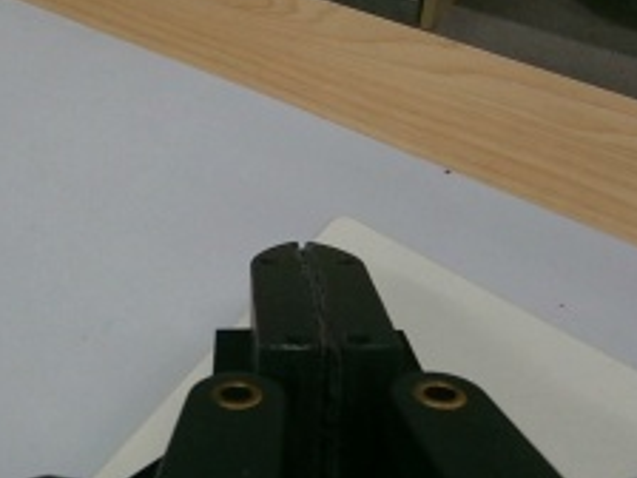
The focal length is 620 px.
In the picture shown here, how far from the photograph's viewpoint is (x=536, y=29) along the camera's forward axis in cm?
138.8

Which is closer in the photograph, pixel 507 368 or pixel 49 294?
pixel 507 368

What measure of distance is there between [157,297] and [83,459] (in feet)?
0.145

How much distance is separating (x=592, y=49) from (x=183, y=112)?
1341 mm

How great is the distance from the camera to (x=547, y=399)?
0.386 ft

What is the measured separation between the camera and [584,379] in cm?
12.1

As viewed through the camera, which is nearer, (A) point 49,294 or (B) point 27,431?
(B) point 27,431

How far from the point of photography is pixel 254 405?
0.069 m

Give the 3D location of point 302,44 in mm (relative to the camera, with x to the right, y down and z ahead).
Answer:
(-8, -83, 266)

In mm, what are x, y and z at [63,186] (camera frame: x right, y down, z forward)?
(-77, -16, 178)

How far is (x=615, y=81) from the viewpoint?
4.209ft

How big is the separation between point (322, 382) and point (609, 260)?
121mm

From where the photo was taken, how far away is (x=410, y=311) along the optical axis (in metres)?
0.128

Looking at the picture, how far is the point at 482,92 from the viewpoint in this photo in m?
0.250

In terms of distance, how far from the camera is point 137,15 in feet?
0.904

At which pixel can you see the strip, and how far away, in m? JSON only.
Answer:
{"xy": [558, 408], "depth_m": 0.117}

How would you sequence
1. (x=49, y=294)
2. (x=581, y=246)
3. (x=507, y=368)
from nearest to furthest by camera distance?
(x=507, y=368)
(x=49, y=294)
(x=581, y=246)

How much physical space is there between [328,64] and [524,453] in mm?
216
